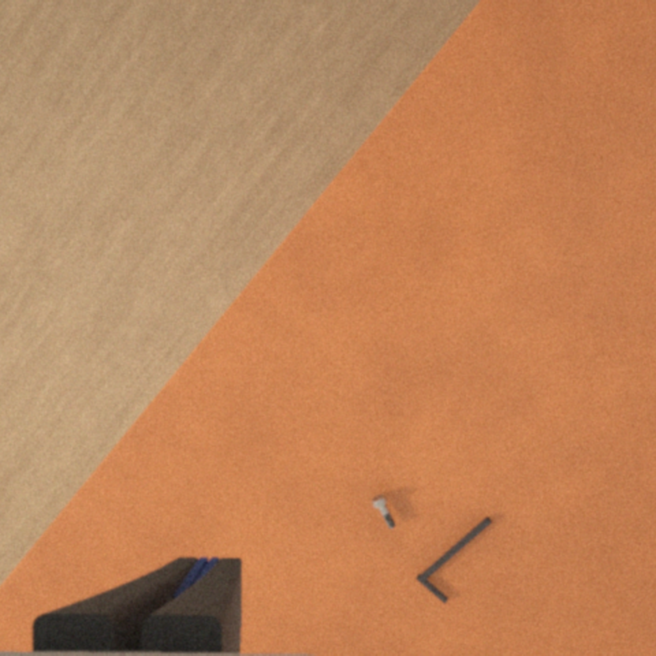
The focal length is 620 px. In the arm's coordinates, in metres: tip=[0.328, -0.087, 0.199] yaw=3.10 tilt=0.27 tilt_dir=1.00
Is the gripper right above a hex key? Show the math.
Hex key: at (448, 556)
Where the gripper would land: (361, 334)
Error right in the image ~ 0.057 m
Error up in the image ~ -0.138 m
Image right, in the arm's axes = (cos(yaw), sin(yaw)) = (cos(3.10), sin(3.10)) = (-0.999, 0.042)
Image up, in the arm's axes = (-sin(yaw), cos(yaw)) = (-0.042, -0.999)
Move = error right * image right + error up * image up = 0.057 * (-0.999, 0.042) + (-0.138) * (-0.042, -0.999) = (-0.051, 0.140) m
Goal = tip + move = (0.328, -0.087) + (-0.051, 0.140) = (0.277, 0.053) m
Length of the move = sqrt((-0.051)**2 + 0.140**2) = 0.149 m
Lined up (within 0.02 m)? 0.149 >= 0.02, so no
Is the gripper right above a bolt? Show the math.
Bolt: at (383, 509)
Where the gripper would land: (361, 334)
Error right in the image ~ 0.015 m
Error up in the image ~ -0.107 m
Image right, in the arm's axes = (cos(yaw), sin(yaw)) = (cos(3.10), sin(3.10)) = (-0.999, 0.042)
Image up, in the arm's axes = (-sin(yaw), cos(yaw)) = (-0.042, -0.999)
Move = error right * image right + error up * image up = 0.015 * (-0.999, 0.042) + (-0.107) * (-0.042, -0.999) = (-0.010, 0.108) m
Goal = tip + move = (0.328, -0.087) + (-0.010, 0.108) = (0.318, 0.021) m
Length of the move = sqrt((-0.010)**2 + 0.108**2) = 0.108 m
Lined up (within 0.02 m)? 0.108 >= 0.02, so no
